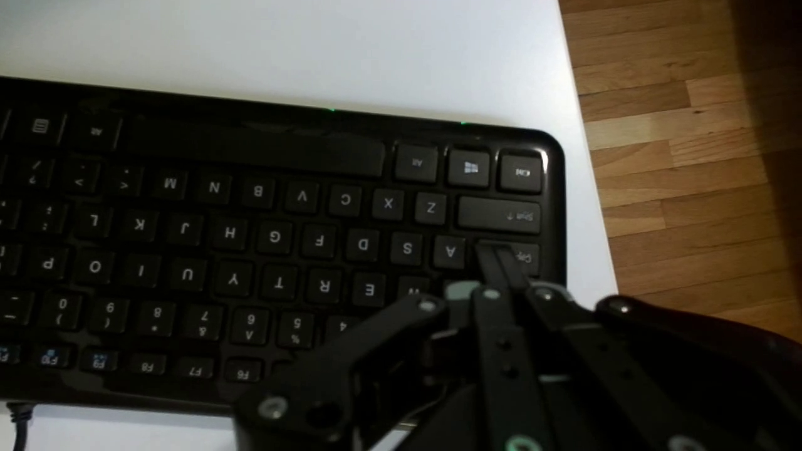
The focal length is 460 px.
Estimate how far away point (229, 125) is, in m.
0.21
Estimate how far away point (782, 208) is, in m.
0.97
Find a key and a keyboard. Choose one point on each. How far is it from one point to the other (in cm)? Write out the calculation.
Key: pixel (252, 318), depth ≈ 19.0 cm
Keyboard: pixel (221, 224), depth ≈ 19.6 cm
Gap in the image plane ≈ 4.2 cm
Depth gap = 19.6 - 19.0 = 0.6 cm
Straight-line distance = √(gap in the image plane² + depth gap²) = √(4.2² + 0.6²) = 4.2 cm
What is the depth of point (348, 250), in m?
0.20
